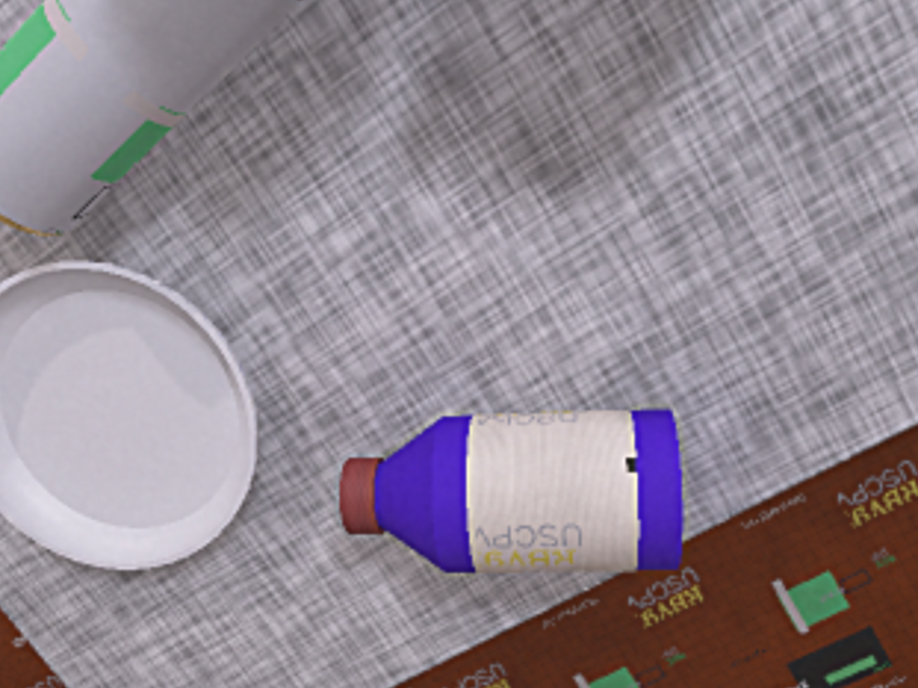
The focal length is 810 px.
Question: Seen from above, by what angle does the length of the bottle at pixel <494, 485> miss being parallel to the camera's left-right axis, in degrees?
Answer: 4

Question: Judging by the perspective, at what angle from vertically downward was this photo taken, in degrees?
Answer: 13

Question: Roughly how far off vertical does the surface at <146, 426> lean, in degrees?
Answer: 90

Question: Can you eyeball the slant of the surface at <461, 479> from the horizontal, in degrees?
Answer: 31

